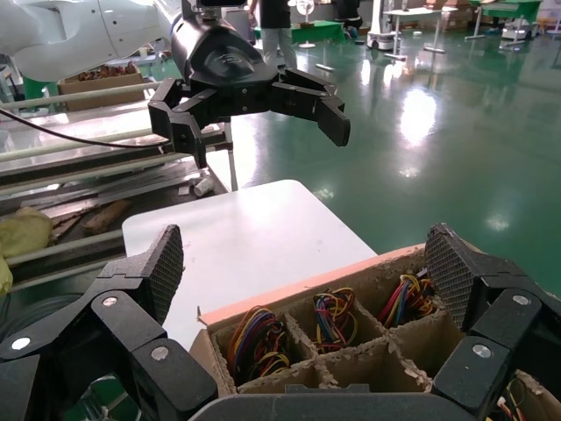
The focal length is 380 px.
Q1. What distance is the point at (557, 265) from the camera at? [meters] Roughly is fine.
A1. Approximately 2.07 m

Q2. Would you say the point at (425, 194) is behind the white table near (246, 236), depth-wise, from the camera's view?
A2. Yes

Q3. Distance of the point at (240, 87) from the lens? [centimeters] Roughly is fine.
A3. Approximately 33 cm

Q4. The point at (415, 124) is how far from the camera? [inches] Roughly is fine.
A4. Approximately 151 in

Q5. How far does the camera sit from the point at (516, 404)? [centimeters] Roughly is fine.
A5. Approximately 40 cm

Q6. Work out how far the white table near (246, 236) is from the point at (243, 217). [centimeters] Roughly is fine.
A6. Approximately 10 cm

